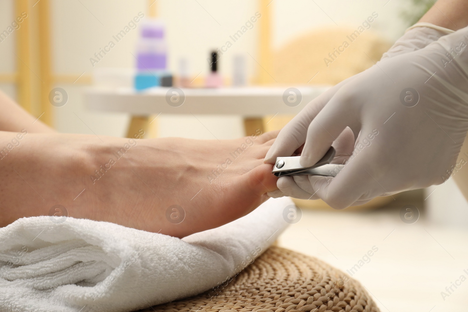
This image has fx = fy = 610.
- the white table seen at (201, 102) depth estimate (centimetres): 103.3
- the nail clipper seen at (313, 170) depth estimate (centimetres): 59.2
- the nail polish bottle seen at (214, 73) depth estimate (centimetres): 127.5
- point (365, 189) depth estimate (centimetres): 55.9
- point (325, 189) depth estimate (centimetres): 57.7
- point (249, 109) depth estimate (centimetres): 102.7
